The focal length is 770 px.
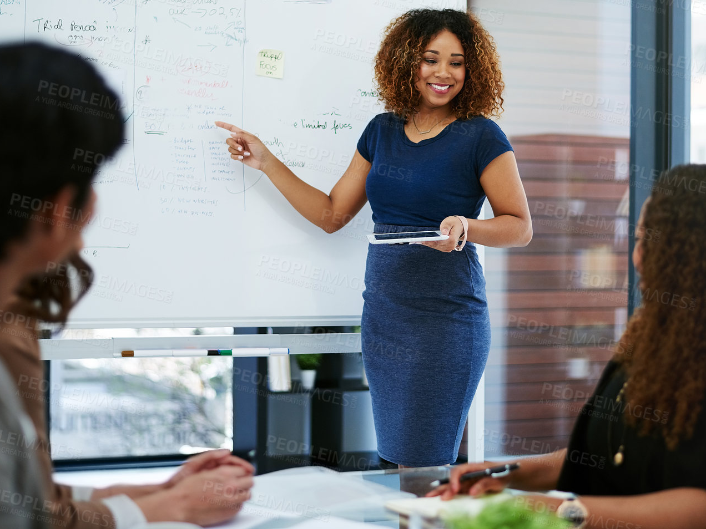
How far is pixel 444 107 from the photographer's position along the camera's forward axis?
2151 millimetres

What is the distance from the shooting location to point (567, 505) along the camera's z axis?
102 centimetres

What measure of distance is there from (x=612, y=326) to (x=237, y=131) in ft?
4.59

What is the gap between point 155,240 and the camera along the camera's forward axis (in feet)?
7.39

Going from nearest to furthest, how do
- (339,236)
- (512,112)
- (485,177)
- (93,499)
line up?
(93,499) → (485,177) → (339,236) → (512,112)

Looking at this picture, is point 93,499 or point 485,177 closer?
point 93,499

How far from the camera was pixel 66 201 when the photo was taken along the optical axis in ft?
2.41

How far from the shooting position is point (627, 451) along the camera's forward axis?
3.83 feet

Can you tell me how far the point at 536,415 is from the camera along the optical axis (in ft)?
9.45

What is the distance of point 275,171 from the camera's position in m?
2.28

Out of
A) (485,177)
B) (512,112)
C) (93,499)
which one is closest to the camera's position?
(93,499)

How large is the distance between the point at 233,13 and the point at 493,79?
80cm

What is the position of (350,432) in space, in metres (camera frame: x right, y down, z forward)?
(-0.01, 0.66, 3.03)

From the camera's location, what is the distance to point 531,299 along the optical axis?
284cm

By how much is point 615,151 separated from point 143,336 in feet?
5.26

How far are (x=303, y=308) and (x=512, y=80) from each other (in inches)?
47.8

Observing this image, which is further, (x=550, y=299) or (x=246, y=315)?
(x=550, y=299)

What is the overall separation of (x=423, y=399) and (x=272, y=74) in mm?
1069

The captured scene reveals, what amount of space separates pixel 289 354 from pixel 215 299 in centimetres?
29

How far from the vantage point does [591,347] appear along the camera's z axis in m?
2.69

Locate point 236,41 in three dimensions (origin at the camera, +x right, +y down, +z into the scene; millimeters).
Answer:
(-347, -668, 2309)

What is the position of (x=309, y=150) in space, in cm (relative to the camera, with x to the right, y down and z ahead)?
(-13, -35, 237)
